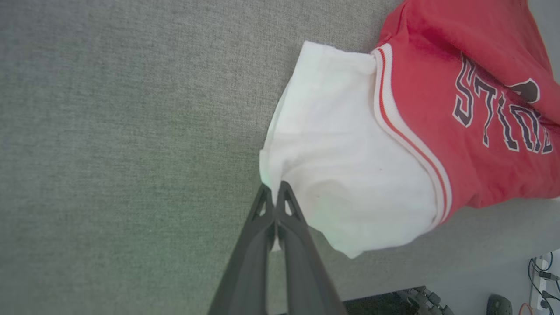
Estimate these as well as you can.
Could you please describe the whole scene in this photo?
A red and white garment with dark, white-edged lettering lies on a grey surface. The dark tips of a gripper reach in from the bottom edge, over the white part of the fabric. Some dark items and cables can be seen beyond the surface at the lower right.
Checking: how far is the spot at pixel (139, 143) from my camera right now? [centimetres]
10.6 cm
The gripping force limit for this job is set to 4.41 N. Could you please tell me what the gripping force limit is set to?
4.41 N
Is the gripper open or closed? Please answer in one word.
Closed
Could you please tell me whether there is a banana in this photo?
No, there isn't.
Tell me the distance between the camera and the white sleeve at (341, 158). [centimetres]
13.3 cm
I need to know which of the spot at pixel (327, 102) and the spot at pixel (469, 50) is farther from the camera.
the spot at pixel (469, 50)
